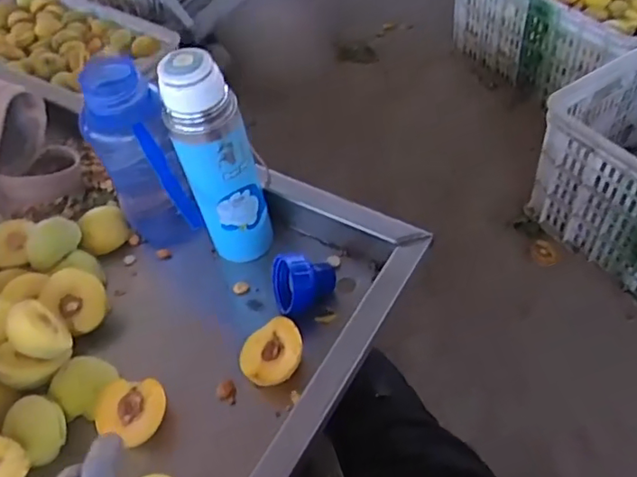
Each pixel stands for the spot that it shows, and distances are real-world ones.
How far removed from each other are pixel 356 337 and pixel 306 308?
7.1 cm

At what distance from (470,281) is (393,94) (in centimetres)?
63.2

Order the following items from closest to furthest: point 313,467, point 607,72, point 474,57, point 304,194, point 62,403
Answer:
1. point 62,403
2. point 304,194
3. point 313,467
4. point 607,72
5. point 474,57

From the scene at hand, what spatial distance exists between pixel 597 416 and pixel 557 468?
18.8 centimetres

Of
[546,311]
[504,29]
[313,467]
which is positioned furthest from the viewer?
[504,29]

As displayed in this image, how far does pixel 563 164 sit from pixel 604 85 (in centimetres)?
18.7

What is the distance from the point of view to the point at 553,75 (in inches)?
52.99

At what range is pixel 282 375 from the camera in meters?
0.531

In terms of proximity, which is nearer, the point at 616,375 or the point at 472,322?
the point at 616,375

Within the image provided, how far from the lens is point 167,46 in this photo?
48.80 inches

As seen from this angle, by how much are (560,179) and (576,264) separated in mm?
190

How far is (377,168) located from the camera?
147.7 cm

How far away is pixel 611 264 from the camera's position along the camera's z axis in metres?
1.108

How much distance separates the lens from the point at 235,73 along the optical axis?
161.2 centimetres

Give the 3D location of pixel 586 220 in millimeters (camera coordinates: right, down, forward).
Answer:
(526, -35, 1096)

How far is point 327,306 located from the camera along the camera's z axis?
1.984 ft

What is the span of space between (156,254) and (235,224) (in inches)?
5.26

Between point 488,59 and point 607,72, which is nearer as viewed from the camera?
point 607,72

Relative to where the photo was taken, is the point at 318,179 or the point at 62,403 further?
the point at 318,179

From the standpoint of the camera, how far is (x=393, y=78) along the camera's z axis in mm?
1668

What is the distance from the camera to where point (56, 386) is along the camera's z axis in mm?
552

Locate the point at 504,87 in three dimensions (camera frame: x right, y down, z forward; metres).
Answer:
(0.506, -0.409, 1.519)

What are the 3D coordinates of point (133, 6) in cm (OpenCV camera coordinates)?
(-48.7, -61.2, 152.4)
